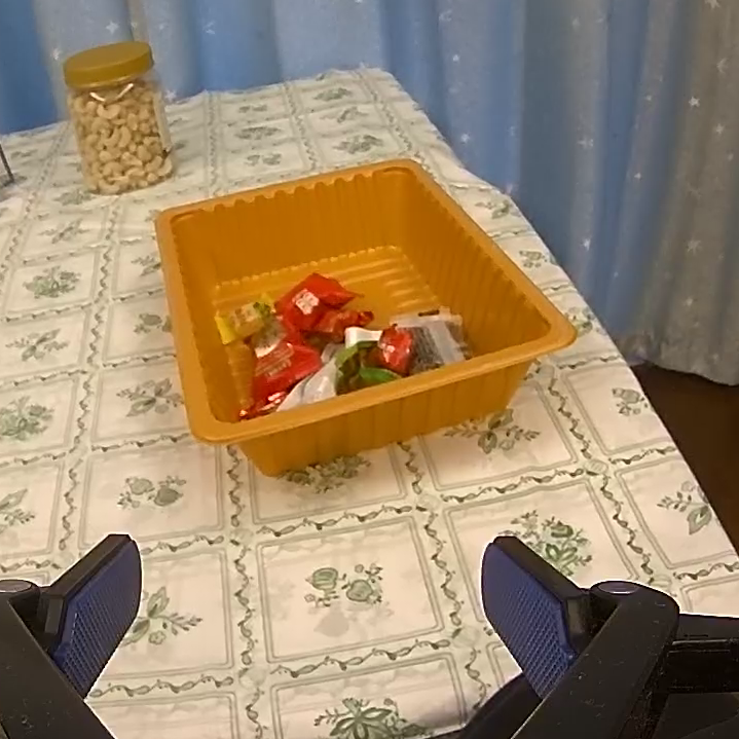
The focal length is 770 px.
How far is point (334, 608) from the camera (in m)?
0.367
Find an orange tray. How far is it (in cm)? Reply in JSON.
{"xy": [539, 324], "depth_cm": 42.9}
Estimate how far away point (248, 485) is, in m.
0.438
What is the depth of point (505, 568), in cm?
11.9
